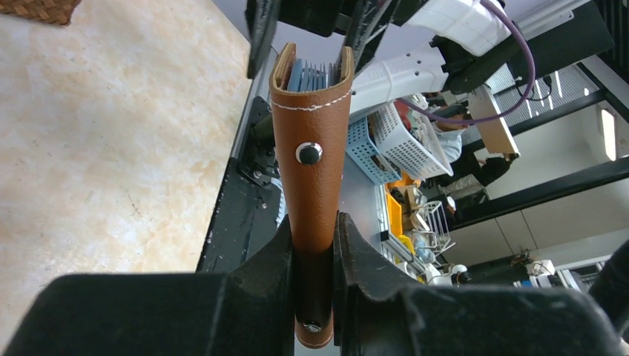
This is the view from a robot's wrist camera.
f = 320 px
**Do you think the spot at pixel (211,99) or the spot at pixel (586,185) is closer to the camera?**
The spot at pixel (211,99).

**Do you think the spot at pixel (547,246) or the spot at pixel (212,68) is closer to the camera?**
The spot at pixel (212,68).

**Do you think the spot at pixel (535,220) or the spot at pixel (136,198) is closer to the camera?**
The spot at pixel (136,198).

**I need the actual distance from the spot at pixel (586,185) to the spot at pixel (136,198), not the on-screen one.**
~4.02 m.

